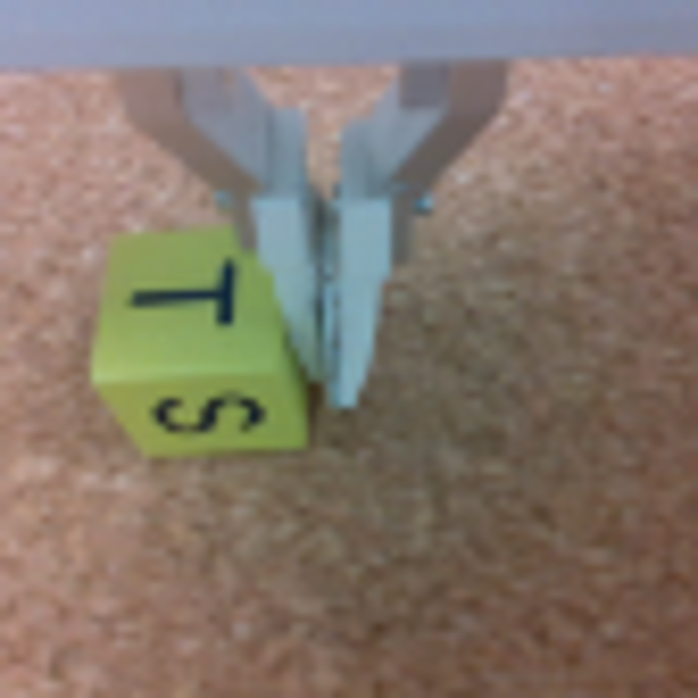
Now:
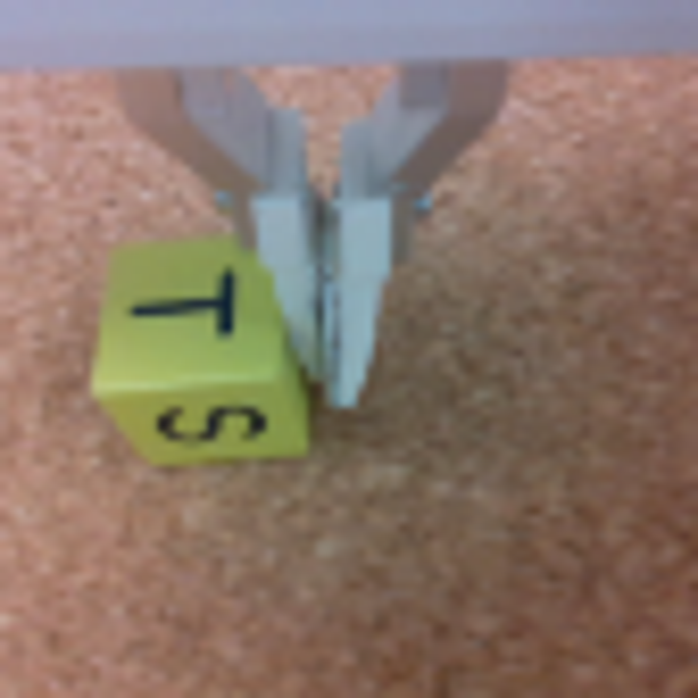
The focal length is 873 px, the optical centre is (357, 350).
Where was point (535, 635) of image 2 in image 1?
[153, 609]
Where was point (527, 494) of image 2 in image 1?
[168, 477]
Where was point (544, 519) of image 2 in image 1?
[179, 500]
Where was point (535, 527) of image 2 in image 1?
[171, 508]
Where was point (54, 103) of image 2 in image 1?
out of view
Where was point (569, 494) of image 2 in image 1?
[206, 476]
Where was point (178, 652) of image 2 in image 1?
out of view
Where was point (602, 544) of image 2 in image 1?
[228, 521]
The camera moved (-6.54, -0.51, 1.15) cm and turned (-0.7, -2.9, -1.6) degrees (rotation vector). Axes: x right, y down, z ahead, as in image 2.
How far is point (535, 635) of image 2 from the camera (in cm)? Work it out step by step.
Match in image 1: (153, 609)
Lens distortion: small
Without the rotation = (153, 609) rotated by (0.7, 2.9, 1.6) degrees = (193, 590)
Parallax in x = 193 - 535 = -342 px
Pixels from centre = 193 - 357 = -164 px
Depth = (focal length * move right - pixels from centre * move ahead) / parallax = (873 * (-6.54) - (-164) * 1.15) / (-342) = (-5709.42 - (-188.6)) / (-342) = -5520.82 / (-342) = 16.1 cm
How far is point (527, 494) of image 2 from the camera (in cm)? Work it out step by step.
Match in image 1: (168, 477)
Lens distortion: small
Without the rotation = (168, 477) rotated by (0.7, 2.9, 1.6) degrees = (211, 460)
Parallax in x = 211 - 527 = -316 px
Pixels from centre = 211 - 357 = -146 px
Depth = (focal length * move right - pixels from centre * move ahead) / parallax = (873 * (-6.54) - (-146) * 1.15) / (-316) = (-5709.42 - (-167.9)) / (-316) = -5541.52 / (-316) = 17.5 cm
